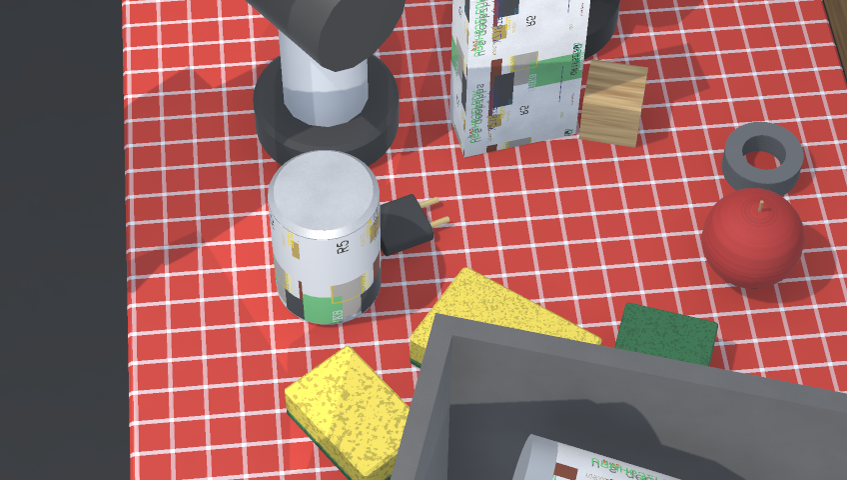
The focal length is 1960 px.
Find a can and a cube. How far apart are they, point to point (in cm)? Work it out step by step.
Can: pixel (326, 236), depth ≈ 127.8 cm
Cube: pixel (612, 103), depth ≈ 142.8 cm
Difference across the image ≈ 22.3 cm
Depth difference = 142.8 − 127.8 = 15.0 cm
Straight-line distance = √(difference across the image² + depth difference²) = √(22.3² + 15.0²) = 26.9 cm
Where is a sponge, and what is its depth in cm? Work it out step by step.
Location: (350, 415)
Edge pixels: (320, 450), (389, 386)
Span in pixels = √((389 − 320)² + (450 − 386)²) = 94 px
True span ≈ 6.2 cm
Distance = focal length × true span / span in pixels = 1960 × 6.2 / 94 = 129.3 cm
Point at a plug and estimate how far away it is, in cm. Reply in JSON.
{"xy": [406, 224], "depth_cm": 139.8}
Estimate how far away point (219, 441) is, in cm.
131.2
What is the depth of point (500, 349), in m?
1.102
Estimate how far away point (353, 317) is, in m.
1.362
